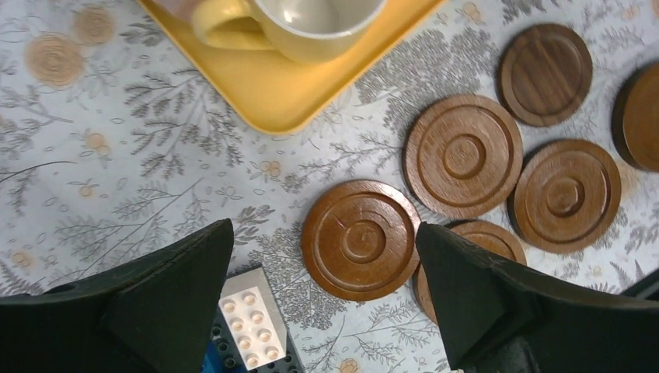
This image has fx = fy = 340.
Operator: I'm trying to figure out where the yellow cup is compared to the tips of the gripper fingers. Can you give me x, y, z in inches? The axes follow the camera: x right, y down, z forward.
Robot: (-0.6, -6.2, 4.7)
